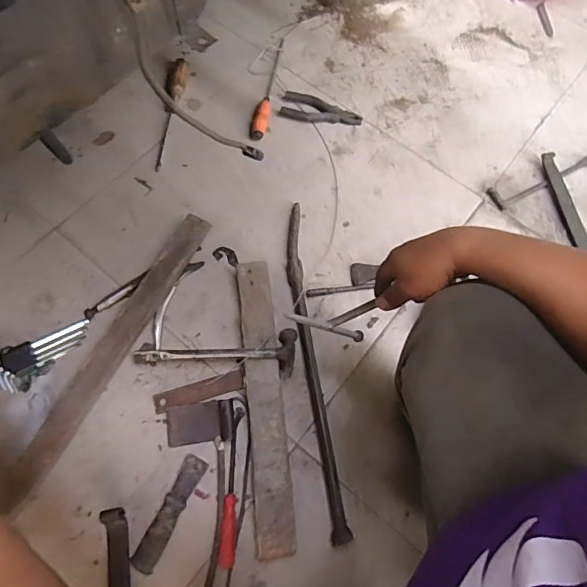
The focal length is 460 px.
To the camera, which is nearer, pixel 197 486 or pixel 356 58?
pixel 197 486

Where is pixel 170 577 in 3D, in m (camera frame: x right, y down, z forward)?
(-0.174, 0.402, 0.693)

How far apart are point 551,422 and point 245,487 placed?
19.42 inches

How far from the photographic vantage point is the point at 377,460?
0.745m

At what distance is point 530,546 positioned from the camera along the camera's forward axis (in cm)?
25.8

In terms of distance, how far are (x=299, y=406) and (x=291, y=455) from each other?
0.245ft

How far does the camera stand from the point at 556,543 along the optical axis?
9.75 inches

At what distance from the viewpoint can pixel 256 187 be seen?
0.895m

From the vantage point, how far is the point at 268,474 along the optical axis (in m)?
0.704

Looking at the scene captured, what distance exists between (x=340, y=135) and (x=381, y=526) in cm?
72.1

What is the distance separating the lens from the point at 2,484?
71.2 centimetres

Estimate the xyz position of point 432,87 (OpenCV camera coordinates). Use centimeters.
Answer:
(31.2, -46.4, 98.2)

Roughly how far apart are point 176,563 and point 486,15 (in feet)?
4.208

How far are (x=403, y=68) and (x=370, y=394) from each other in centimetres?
72.6

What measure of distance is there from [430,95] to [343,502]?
0.833 metres

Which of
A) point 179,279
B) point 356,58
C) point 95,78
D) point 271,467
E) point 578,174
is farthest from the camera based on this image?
point 356,58

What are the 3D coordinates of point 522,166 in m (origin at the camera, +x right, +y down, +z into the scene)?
(0.477, -0.265, 0.913)

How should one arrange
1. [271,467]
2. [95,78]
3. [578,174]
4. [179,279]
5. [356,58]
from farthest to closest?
[356,58]
[578,174]
[179,279]
[271,467]
[95,78]

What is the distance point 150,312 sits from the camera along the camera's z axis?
31.16 inches

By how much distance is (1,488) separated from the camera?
2.329 ft

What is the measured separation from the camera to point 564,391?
0.390m

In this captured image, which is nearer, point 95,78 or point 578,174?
point 95,78

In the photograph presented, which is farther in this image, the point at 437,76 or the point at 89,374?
the point at 437,76
